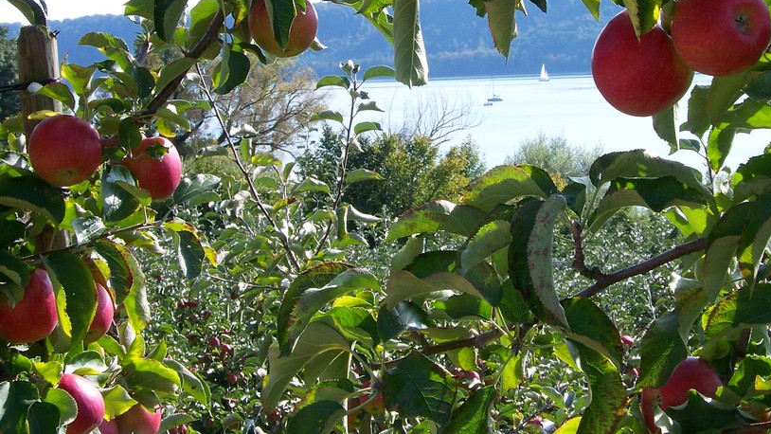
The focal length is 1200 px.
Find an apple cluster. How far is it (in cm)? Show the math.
Pixel: (683, 47)
Edge pixels: (596, 87), (764, 4)
Apparent span = sqrt((764 - 596)^2 + (87 - 4)^2) = 187 px
Real span ≈ 12.5 cm
Depth = focal length * real span / apparent span = 1200 * 12.5 / 187 = 80.2 cm
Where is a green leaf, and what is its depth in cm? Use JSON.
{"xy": [409, 22], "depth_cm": 79.8}
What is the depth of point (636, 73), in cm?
80.5
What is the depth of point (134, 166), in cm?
117.4
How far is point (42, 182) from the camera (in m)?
1.089
